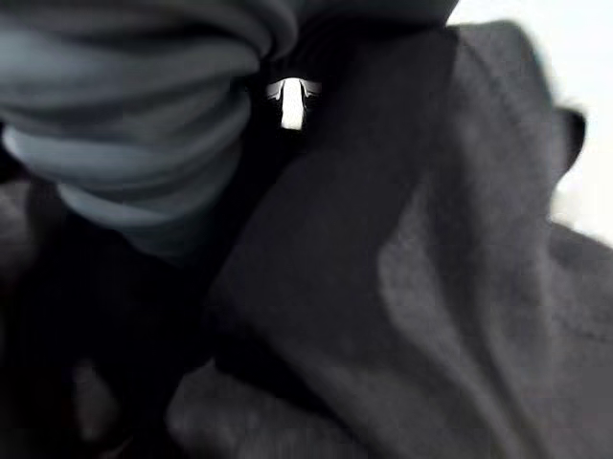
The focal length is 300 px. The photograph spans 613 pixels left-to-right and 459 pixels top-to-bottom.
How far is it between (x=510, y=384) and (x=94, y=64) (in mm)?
108

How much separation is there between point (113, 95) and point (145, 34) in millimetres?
12

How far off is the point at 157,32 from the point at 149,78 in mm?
12

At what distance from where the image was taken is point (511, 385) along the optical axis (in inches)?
2.80

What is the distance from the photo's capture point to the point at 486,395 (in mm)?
69

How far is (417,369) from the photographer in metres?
0.068

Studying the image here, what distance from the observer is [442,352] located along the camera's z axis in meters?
0.069

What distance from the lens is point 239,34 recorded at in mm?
57

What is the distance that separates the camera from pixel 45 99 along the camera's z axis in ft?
0.170

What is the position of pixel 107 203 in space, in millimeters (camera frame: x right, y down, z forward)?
(-37, -8, 62)

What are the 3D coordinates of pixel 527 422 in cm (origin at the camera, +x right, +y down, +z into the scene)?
(5.6, 4.2, 7.1)

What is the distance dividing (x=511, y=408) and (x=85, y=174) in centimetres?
10.4

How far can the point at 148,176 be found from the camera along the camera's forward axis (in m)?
0.061

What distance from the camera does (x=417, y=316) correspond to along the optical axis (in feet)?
0.225

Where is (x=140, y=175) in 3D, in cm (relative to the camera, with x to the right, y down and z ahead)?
(-3.0, -1.4, 6.1)

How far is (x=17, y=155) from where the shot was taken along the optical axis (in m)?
0.055
